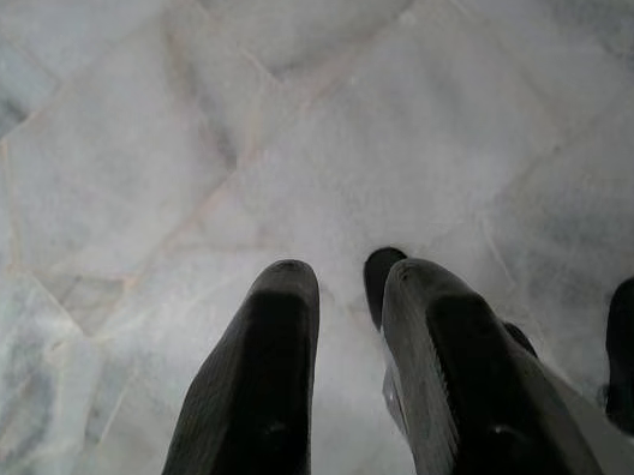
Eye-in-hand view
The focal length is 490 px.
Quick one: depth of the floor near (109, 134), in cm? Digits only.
73.3
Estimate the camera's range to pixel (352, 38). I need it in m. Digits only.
0.682
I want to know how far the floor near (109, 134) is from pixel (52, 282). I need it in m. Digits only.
0.242
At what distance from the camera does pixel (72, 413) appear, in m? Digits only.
0.733
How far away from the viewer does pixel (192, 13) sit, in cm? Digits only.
71.7
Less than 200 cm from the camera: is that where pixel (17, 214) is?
Yes
